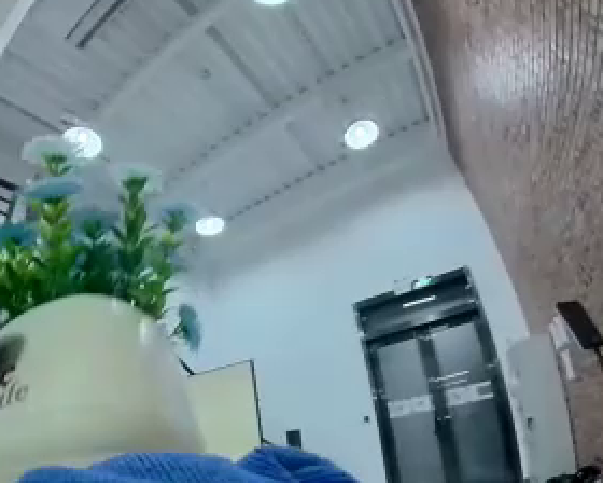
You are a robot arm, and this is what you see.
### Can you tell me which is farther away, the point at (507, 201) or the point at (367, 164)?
Given the point at (507, 201) and the point at (367, 164), the farther one from the lens is the point at (367, 164).

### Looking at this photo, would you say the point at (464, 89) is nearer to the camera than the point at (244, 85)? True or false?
true

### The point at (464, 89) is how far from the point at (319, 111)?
The estimated distance from the point at (464, 89) to the point at (319, 111) is 8ft.

